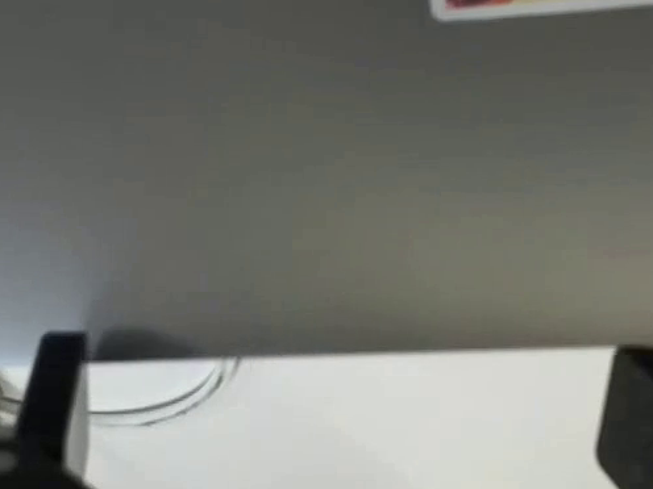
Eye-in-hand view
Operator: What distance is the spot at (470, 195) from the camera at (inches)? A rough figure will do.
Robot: 7
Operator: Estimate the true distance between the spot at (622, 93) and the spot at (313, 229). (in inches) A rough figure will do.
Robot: 2
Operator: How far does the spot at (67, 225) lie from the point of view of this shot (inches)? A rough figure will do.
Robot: 7
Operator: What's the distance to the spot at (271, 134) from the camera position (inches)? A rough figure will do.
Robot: 7
